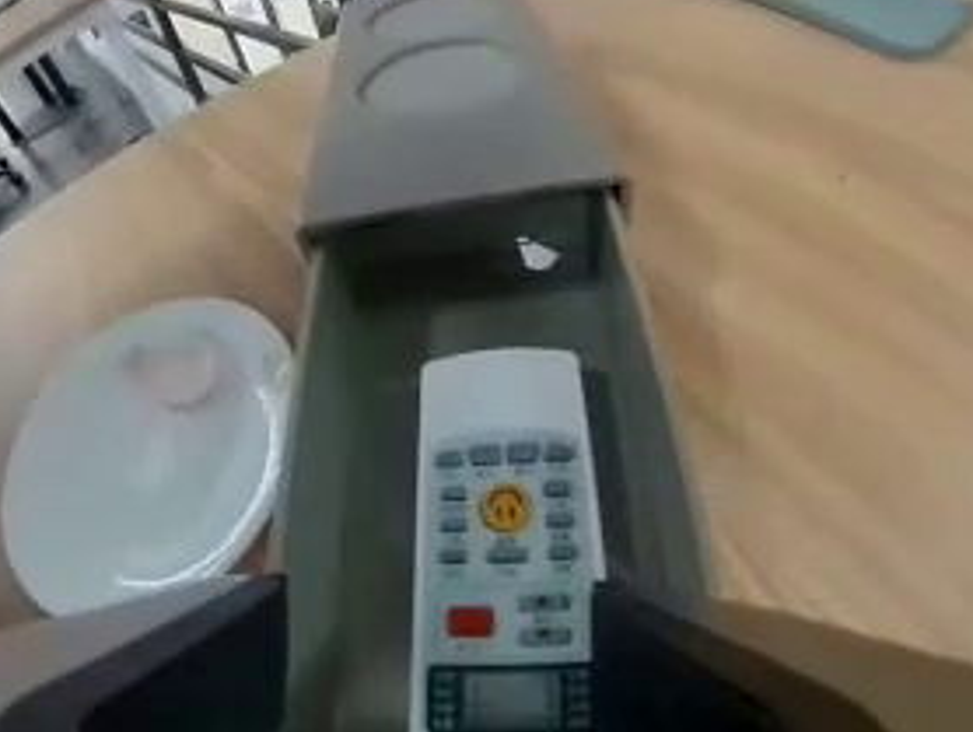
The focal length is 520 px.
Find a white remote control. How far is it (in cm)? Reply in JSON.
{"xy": [505, 453], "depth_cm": 15.4}
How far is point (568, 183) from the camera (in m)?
0.17
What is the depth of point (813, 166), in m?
0.25
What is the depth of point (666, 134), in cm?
28.5
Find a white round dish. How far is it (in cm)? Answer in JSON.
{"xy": [145, 457], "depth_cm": 20.2}
